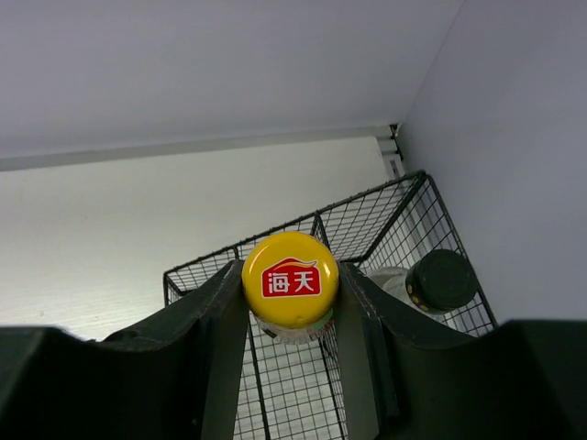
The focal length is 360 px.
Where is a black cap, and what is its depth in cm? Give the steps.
Pixel: (441, 281)
Endpoints: (410, 297), (471, 266)
Span in the image = √((471 − 410)² + (297 − 266)²) = 68 px
Actual span ≈ 3.4 cm
Distance from the camera = focal length × actual span / span in the image = 360 × 3.4 / 68 = 18.0 cm
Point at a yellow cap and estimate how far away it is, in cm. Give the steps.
Pixel: (290, 272)
Endpoints: (242, 280), (337, 280)
Span in the image = 337 − 242 = 95 px
Actual span ≈ 2.9 cm
Distance from the camera = focal length × actual span / span in the image = 360 × 2.9 / 95 = 11.0 cm
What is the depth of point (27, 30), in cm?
37.8
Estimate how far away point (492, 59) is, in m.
0.395
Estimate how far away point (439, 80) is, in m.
0.493
